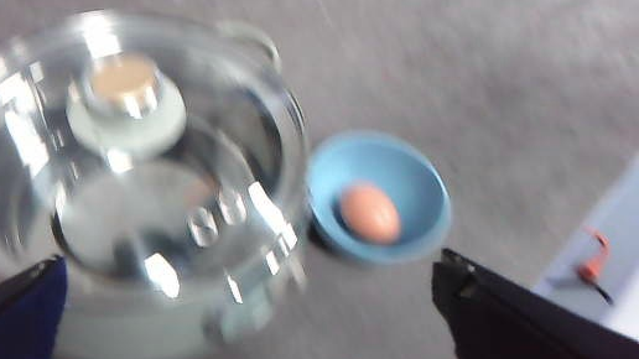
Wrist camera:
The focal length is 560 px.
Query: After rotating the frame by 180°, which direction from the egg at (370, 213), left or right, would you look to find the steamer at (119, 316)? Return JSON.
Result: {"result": "right"}
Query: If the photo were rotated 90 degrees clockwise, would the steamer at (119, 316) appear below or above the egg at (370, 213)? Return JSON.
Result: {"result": "above"}
